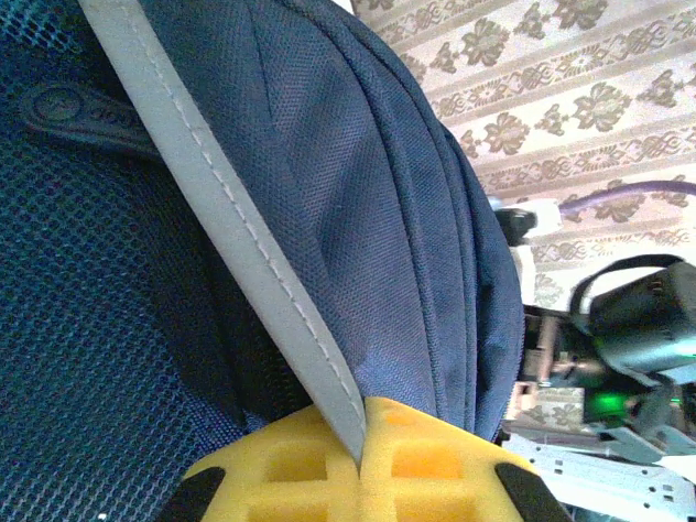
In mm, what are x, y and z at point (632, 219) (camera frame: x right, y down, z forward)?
(428, -62, 634)

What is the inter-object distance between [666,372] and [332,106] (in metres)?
0.270

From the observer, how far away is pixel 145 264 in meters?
0.091

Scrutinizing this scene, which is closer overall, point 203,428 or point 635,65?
point 203,428

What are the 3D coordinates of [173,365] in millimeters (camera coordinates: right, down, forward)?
(-37, 22, 91)

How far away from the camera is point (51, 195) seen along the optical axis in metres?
0.087

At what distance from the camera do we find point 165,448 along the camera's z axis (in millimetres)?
88

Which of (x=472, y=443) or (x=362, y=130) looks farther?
(x=362, y=130)

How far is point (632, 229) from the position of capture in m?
0.640

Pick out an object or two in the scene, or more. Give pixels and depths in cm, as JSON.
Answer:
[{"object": "backpack", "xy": [392, 216], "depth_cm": 11.5}]

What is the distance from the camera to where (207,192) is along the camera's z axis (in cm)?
6.8

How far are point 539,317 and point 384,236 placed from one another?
0.168m

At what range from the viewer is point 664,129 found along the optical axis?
571 mm

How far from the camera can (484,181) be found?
730mm

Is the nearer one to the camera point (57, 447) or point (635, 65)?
point (57, 447)

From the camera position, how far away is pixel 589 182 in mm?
645

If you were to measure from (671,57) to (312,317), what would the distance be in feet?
2.241

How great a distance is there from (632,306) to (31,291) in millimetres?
285
